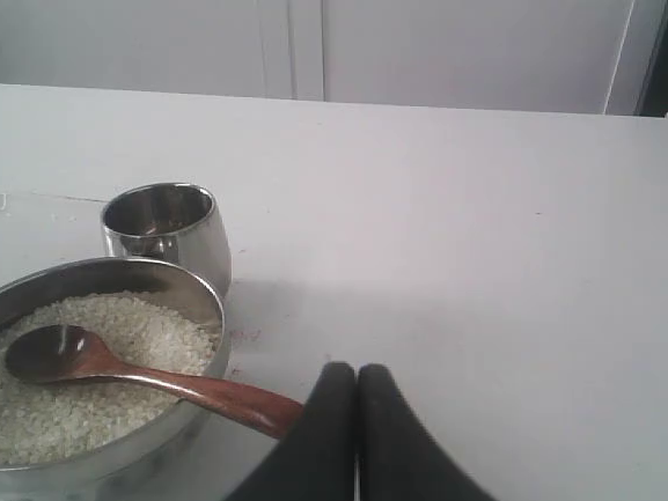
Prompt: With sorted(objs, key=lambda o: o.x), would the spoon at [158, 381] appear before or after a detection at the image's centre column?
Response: before

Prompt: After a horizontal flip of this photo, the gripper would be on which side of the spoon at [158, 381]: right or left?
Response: left

